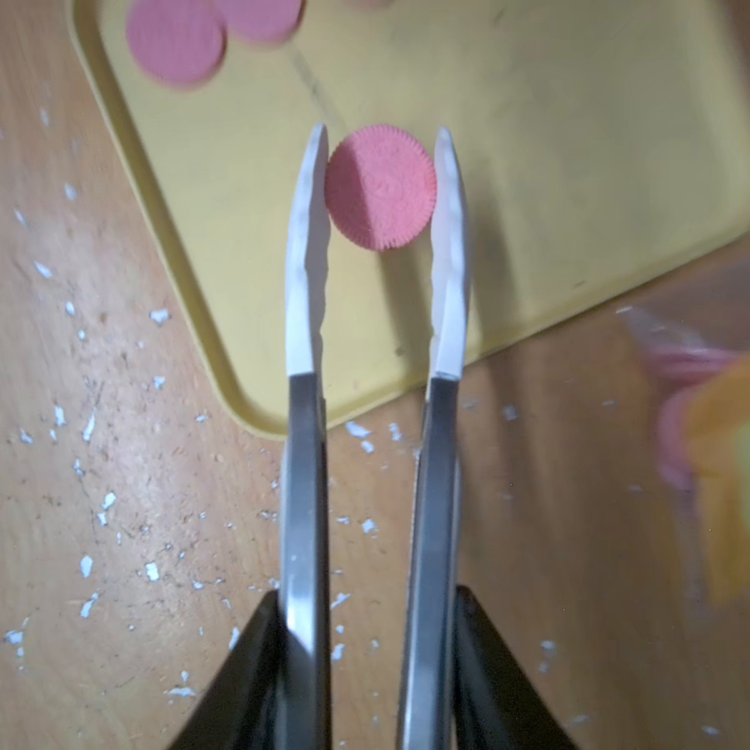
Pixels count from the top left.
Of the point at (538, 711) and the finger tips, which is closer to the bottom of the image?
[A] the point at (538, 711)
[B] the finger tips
[A] the point at (538, 711)
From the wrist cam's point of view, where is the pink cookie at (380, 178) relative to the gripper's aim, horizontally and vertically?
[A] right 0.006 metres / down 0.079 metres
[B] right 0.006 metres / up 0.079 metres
[B] right 0.006 metres / up 0.079 metres
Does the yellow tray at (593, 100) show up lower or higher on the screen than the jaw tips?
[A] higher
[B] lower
[A] higher
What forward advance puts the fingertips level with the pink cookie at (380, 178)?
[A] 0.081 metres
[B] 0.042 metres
[A] 0.081 metres
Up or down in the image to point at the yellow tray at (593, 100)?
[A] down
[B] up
[B] up
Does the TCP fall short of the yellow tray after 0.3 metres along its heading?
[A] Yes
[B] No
[B] No
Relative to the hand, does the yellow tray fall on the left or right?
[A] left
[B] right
[B] right
